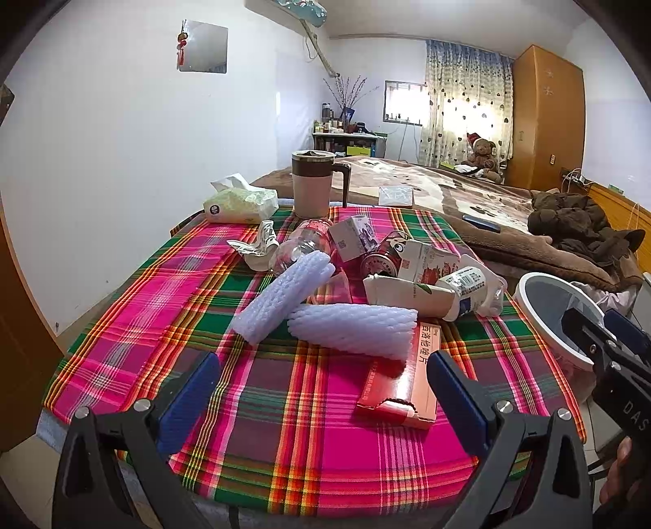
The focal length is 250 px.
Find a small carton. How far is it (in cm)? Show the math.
Location: (353, 236)
Opposite edges: (346, 219), (362, 255)
Size in the image = √((362 - 346)² + (255 - 219)²) = 39 px
Physical size ≈ 4.9 cm
Distance = focal length · physical size / size in the image = 250 · 4.9 / 39 = 31.4 cm
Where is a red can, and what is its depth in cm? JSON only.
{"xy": [383, 261], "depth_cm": 28.7}
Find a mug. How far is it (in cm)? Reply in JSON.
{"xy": [313, 168], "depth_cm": 44.2}
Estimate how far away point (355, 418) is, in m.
0.165
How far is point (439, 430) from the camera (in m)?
0.151
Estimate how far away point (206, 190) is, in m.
1.382
